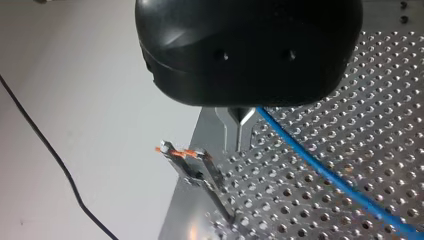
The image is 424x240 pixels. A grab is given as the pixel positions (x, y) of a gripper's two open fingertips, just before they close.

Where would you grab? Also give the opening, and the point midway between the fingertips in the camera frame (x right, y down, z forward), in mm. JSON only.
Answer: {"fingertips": [[317, 187], [337, 167]], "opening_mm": 33, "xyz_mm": [122, 52, 332]}

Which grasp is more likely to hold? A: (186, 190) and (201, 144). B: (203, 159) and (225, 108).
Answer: A

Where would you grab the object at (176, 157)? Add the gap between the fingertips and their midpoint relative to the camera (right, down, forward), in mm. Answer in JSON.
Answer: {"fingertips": [[180, 197], [206, 140]], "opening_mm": 48, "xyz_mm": [-16, 28, 225]}

